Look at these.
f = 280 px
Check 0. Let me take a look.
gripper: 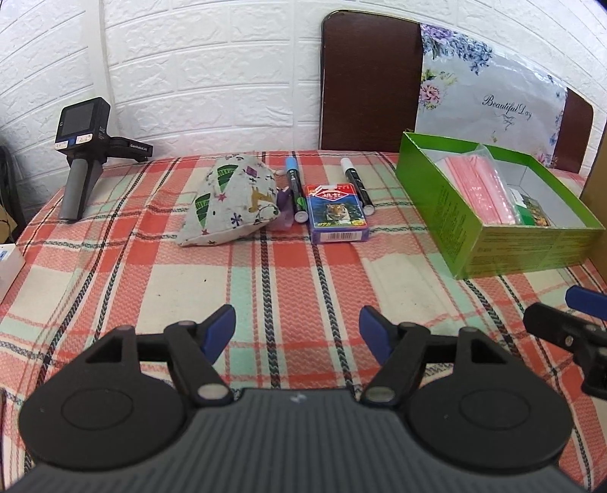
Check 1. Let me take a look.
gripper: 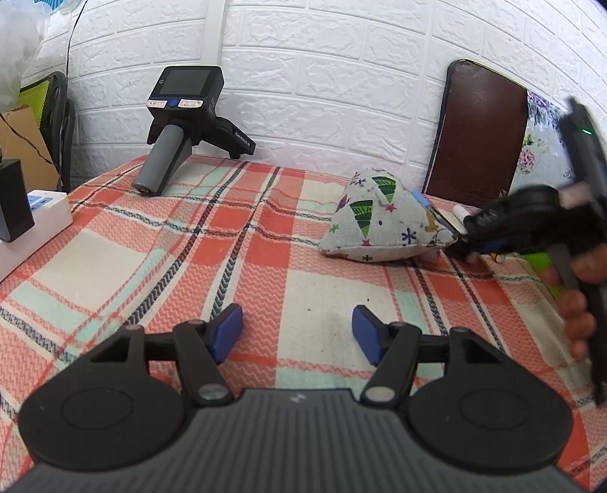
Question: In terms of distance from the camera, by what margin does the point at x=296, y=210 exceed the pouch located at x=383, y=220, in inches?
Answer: 2.9 in

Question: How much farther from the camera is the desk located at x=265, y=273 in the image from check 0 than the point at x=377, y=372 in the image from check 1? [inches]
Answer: 7.1 in

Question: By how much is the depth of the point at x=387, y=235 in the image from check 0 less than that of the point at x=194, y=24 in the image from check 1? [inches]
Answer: 1.8 in

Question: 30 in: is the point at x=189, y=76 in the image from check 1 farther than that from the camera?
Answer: no

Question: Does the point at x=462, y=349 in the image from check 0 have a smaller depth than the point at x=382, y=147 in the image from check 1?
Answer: yes

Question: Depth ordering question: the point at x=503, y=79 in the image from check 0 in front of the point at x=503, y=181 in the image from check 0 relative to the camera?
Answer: no

